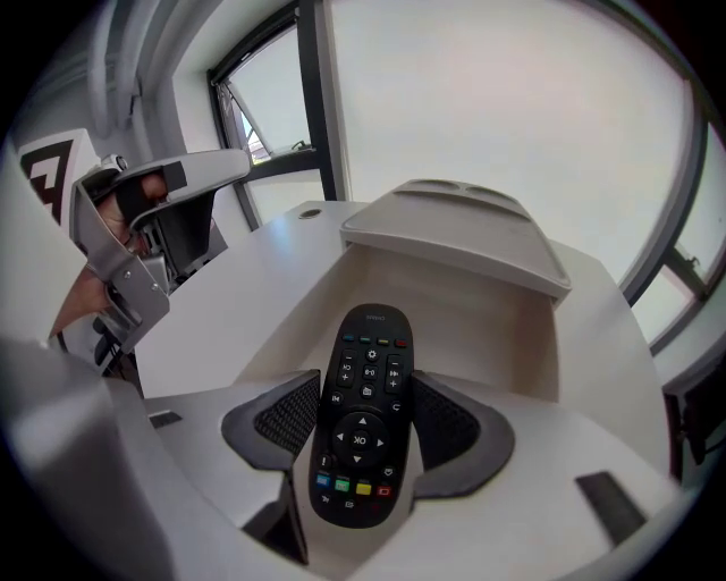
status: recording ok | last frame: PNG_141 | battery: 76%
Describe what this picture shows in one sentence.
A gripper with dark textured fingers holds a black remote control over an open, pale box on a white table, with windows behind and a person's hand in a metallic device at the left.
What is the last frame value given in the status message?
PNG_141
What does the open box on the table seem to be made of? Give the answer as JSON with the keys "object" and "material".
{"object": "open box", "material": "plastic"}
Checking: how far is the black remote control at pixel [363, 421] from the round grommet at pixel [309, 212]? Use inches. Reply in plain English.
~18.6 inches
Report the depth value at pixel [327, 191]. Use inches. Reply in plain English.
I'd say 29.9 inches.
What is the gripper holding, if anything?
A black remote control
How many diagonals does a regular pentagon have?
A regular pentagon has five diagonals.
